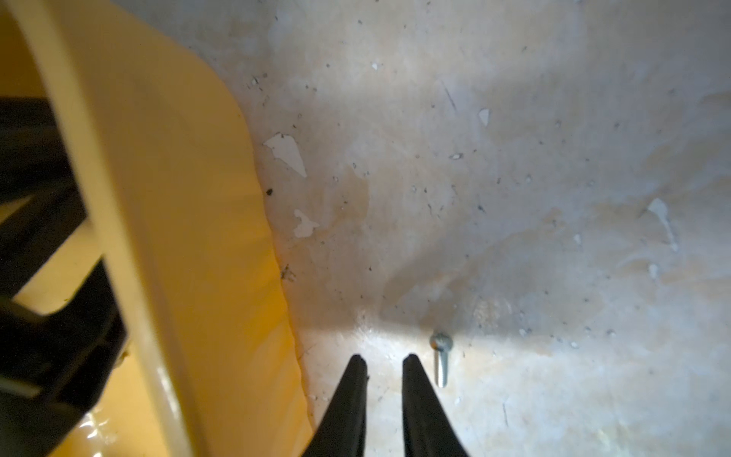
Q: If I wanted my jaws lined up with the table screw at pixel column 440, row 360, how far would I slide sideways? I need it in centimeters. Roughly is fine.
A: 3 cm right
